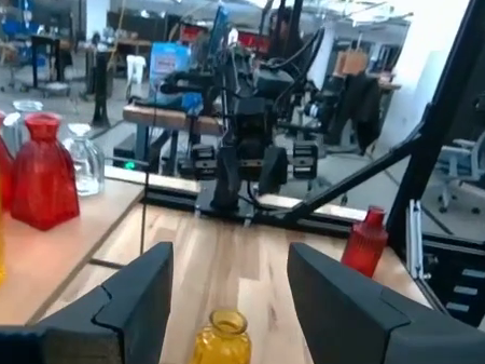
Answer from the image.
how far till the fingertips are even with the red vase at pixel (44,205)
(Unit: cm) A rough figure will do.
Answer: The red vase at pixel (44,205) is 23 cm ahead.
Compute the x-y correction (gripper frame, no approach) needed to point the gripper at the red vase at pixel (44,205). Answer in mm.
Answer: The sideways and vertical offset from the gripper's axis to the red vase at pixel (44,205) is 173 mm to the left and 73 mm down.
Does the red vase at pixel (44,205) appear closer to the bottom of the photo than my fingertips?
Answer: No.
